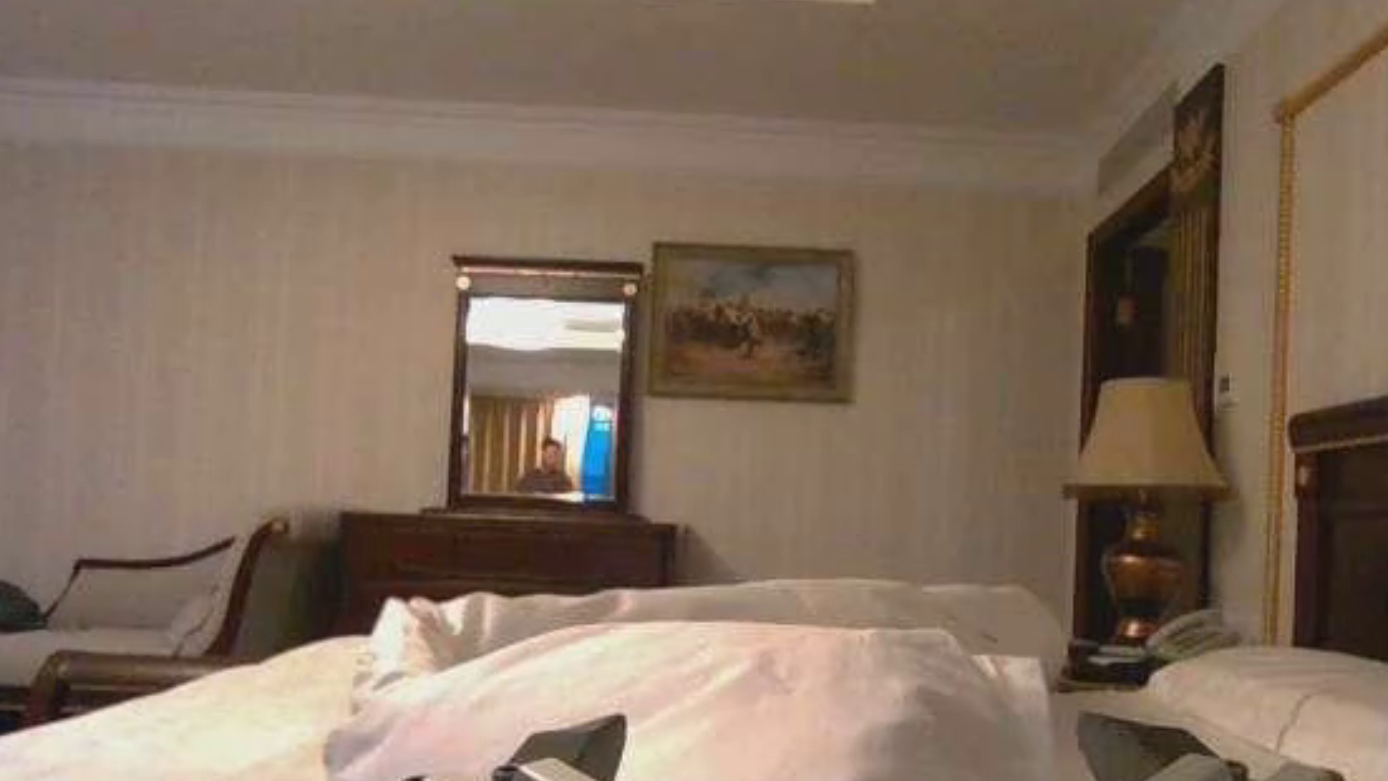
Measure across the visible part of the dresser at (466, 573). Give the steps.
True size ≈ 106.5 cm
Endpoints: (341, 573), (671, 573)
Apparent size = 671 - 341 = 330 px
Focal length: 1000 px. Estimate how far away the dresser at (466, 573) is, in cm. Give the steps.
Distance = focal length · true size / apparent size = 1000 · 106.5 / 330 = 322.7 cm
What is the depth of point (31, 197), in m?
3.625
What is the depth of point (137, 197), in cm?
363.9
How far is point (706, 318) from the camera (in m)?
3.711
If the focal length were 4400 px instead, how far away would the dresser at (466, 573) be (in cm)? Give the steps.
Distance = focal length · true size / apparent size = 4400 · 106.5 / 330 = 1420.0 cm
